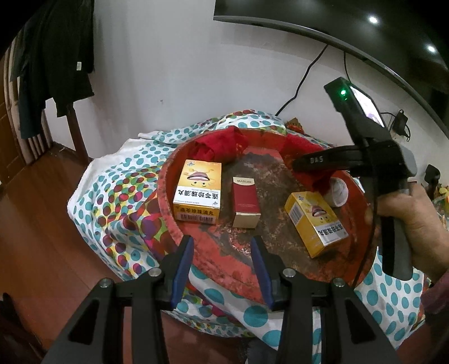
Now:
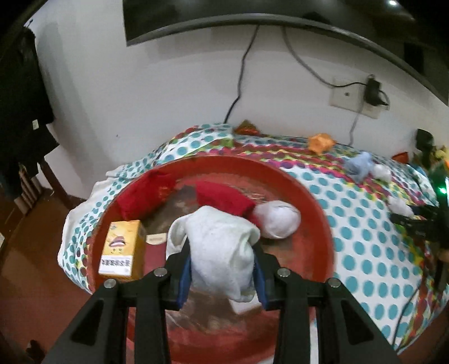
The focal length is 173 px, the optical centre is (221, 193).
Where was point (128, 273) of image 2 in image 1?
[217, 206]
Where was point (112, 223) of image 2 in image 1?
[188, 160]
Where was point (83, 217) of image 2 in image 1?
[109, 168]
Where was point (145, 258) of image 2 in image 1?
[236, 194]
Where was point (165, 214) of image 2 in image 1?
[237, 169]
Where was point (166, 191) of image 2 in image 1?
[240, 149]
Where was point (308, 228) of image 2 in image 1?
[351, 206]
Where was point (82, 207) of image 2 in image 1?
[108, 159]
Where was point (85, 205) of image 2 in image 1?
[112, 157]
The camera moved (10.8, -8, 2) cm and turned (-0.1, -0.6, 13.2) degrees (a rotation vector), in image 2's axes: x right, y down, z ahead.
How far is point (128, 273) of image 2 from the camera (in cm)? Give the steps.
In image 1: (217, 206)
Lens distortion: too large to triangulate
Estimated depth ≈ 16.3 cm
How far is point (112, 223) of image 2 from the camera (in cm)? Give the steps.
In image 1: (188, 160)
Lens distortion: too large to triangulate
Estimated depth ≈ 21.7 cm
